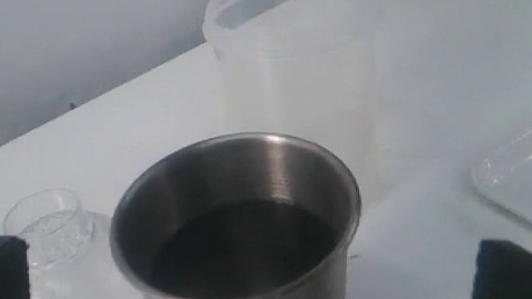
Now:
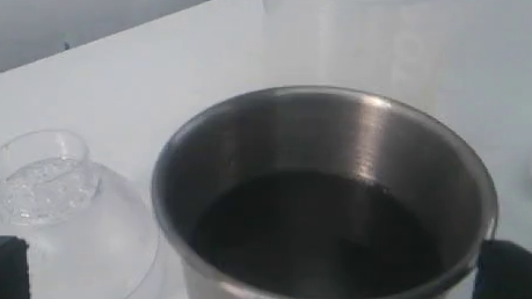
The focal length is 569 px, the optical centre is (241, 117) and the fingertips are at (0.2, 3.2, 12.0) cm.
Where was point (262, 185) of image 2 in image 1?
[206, 219]
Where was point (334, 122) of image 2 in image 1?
[249, 160]
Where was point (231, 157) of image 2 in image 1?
[175, 202]
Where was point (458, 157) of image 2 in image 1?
[334, 171]
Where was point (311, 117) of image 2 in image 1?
[231, 160]
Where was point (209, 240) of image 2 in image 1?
[170, 269]
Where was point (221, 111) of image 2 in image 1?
[161, 167]
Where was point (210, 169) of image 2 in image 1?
[160, 215]
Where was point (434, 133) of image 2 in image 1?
[318, 156]
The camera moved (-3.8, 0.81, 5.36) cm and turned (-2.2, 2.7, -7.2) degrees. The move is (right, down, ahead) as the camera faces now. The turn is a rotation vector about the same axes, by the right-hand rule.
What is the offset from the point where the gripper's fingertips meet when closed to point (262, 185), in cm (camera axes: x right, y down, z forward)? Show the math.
Match in image 1: (206, 219)
Lens distortion: small
Without the rotation = (206, 219) rotated by (2.2, -2.7, 7.2) degrees = (168, 190)
Disparity in x = 168 - 262 = -94 px
Pixels from centre = 168 - 241 = -73 px
Depth = (focal length * move right - pixels from centre * move ahead) / disparity = (569 * (-3.8) - (-73) * 5.36) / (-94) = (-2162.2 - (-391.28)) / (-94) = -1770.92 / (-94) = 18.8 cm
Right of the camera = (x - centre x) * depth / focal length = (262 - 241) * 18.8 / 569 = 0.7 cm
Down from the camera = (y - centre y) * depth / focal length = (185 - 117) * 18.8 / 569 = 2.2 cm
From the fingertips = (right, down, depth) - fingertips = (0.7, 2.2, 18.8) - (0.2, 3.2, 12.0) = (0.5, -1.0, 6.8) cm
Between the fingers? no
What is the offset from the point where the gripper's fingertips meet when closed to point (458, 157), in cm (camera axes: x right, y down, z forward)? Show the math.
Match in image 1: (334, 171)
Lens distortion: small
Without the rotation = (334, 171) rotated by (2.2, -2.7, 7.2) degrees = (300, 158)
Disparity in x = 300 - 458 = -158 px
Pixels from centre = 300 - 241 = 59 px
Depth = (focal length * move right - pixels from centre * move ahead) / disparity = (569 * (-3.8) - 59 * 5.36) / (-158) = (-2162.2 - 316.24) / (-158) = -2478.44 / (-158) = 15.7 cm
Right of the camera = (x - centre x) * depth / focal length = (458 - 241) * 15.7 / 569 = 6.0 cm
Down from the camera = (y - centre y) * depth / focal length = (157 - 117) * 15.7 / 569 = 1.1 cm
From the fingertips = (right, down, depth) - fingertips = (6.0, 1.1, 15.7) - (0.2, 3.2, 12.0) = (5.8, -2.1, 3.7) cm
Between the fingers? no
